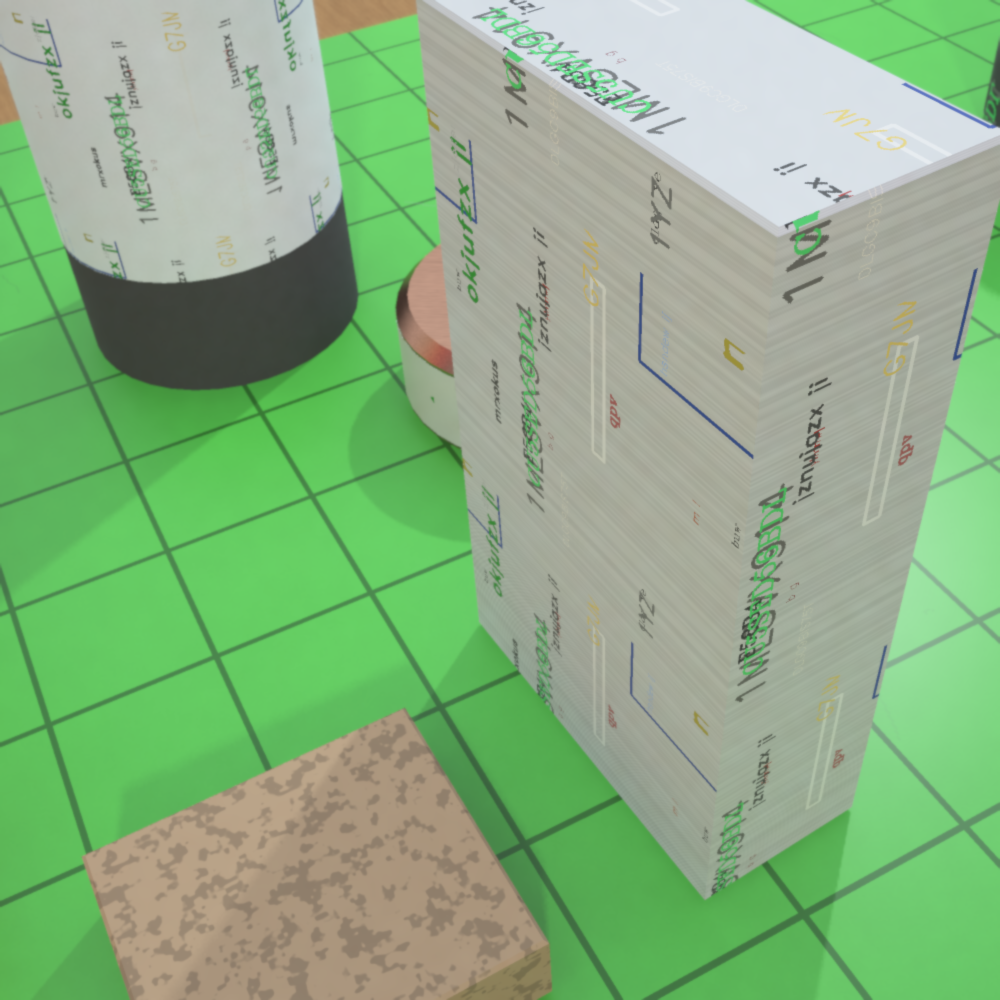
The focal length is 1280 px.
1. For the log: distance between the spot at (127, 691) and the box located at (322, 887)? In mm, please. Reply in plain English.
Measured in 3D, the distance from the spot at (127, 691) to the box located at (322, 887) is 91 mm.
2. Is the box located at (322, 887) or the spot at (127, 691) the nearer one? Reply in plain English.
Looking at the box located at (322, 887) and the spot at (127, 691), the camera sits closer to the box located at (322, 887).
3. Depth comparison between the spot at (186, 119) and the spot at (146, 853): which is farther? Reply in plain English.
Measured from the camera, the farther of the spot at (186, 119) and the spot at (146, 853) is the spot at (186, 119).
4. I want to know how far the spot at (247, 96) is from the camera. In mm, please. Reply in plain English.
The estimated depth of the spot at (247, 96) from the camera is 342 mm.
